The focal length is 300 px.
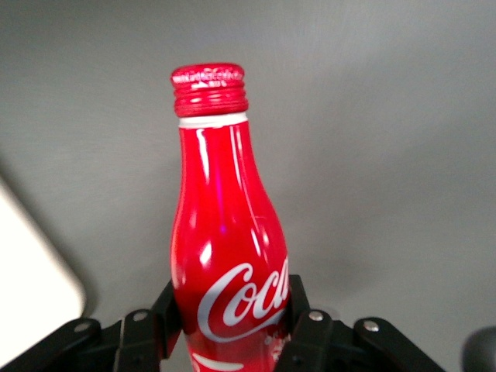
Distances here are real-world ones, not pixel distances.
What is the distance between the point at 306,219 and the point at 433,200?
0.373 ft

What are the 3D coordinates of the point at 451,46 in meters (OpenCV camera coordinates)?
(0.160, -0.112, 0.236)

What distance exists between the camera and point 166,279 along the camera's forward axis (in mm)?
268

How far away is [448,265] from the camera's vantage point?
0.900 ft

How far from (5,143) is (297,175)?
0.794ft

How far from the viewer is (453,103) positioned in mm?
245

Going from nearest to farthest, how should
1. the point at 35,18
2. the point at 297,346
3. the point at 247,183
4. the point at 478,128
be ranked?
the point at 297,346, the point at 247,183, the point at 35,18, the point at 478,128

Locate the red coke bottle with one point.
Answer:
(224, 263)

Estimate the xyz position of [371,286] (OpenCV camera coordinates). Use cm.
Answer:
(11.1, 9.3, 27.6)

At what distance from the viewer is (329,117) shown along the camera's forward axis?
24.4 centimetres

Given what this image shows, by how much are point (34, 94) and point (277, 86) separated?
0.193 meters

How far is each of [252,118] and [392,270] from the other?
18.8 centimetres

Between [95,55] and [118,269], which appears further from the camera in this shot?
[118,269]

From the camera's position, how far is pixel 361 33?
0.232 meters

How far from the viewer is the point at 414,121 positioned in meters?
0.247

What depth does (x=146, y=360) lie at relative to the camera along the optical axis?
0.077 meters

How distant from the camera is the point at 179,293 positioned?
119mm

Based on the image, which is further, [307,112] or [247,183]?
[307,112]
